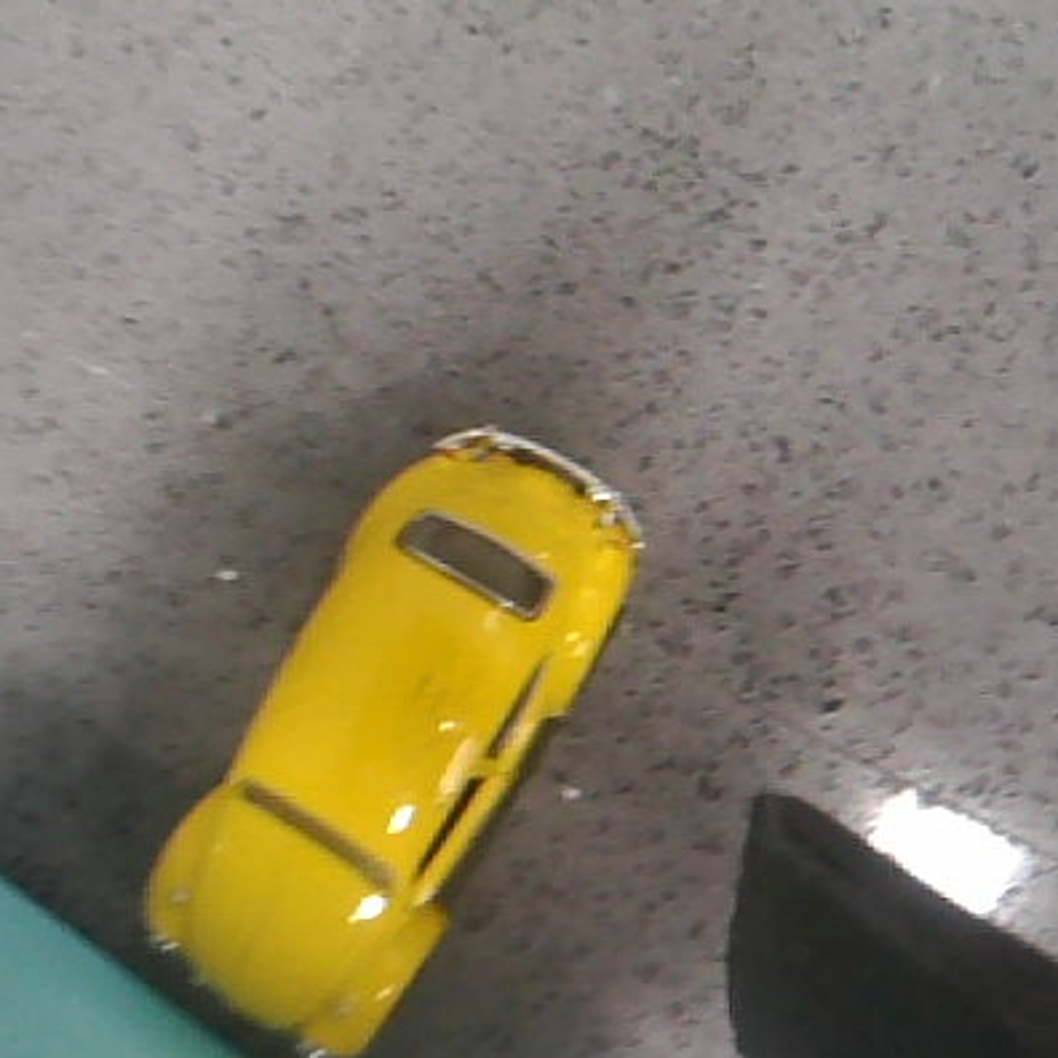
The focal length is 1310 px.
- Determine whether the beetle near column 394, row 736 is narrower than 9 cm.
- Yep
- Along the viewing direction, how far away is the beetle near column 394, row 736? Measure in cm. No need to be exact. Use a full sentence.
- Relative to the camera, the beetle near column 394, row 736 sits at a depth of 20 cm.
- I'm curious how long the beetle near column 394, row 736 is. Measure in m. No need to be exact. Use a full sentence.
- Measured along its longest side, the beetle near column 394, row 736 is about 0.11 m.
